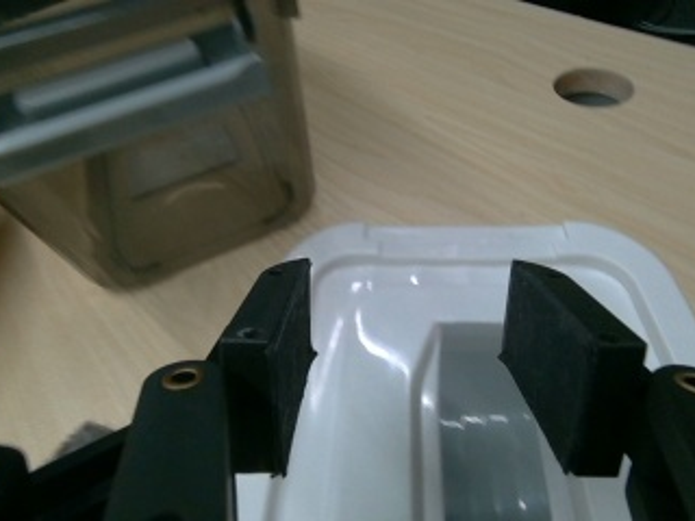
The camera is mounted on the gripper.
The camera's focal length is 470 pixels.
- direct distance the surface at (x=637, y=85)–the surface at (x=624, y=283): 0.175 metres
- direct distance the surface at (x=285, y=161)–the surface at (x=55, y=166): 0.100 metres
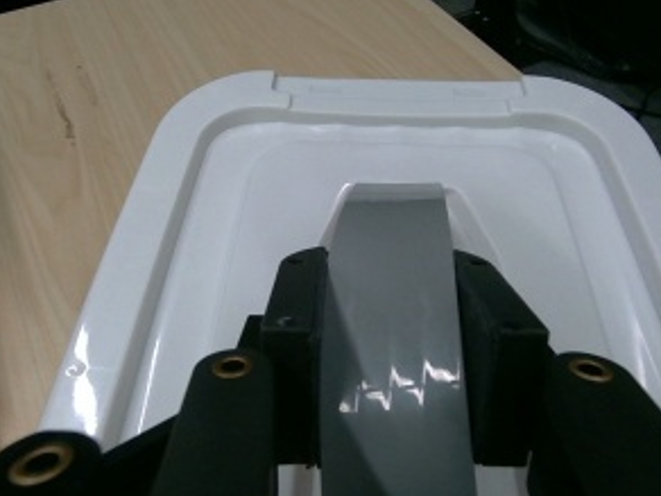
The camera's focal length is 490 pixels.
- direct distance the surface at (x=519, y=442)–the surface at (x=634, y=320): 0.072 metres
- direct distance the surface at (x=632, y=137)–the surface at (x=553, y=96): 0.031 metres
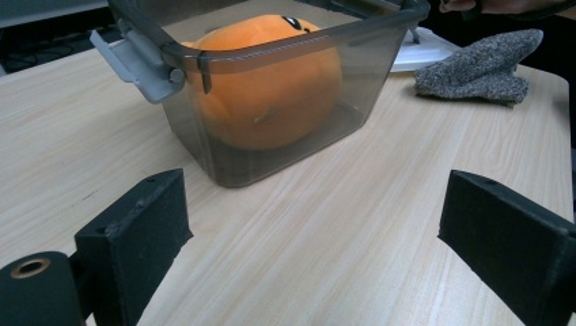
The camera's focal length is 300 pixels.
- direct distance the surface at (x=269, y=243)–the surface at (x=451, y=280): 0.134 metres
- direct distance the surface at (x=213, y=171)–the surface at (x=506, y=254): 0.209 metres
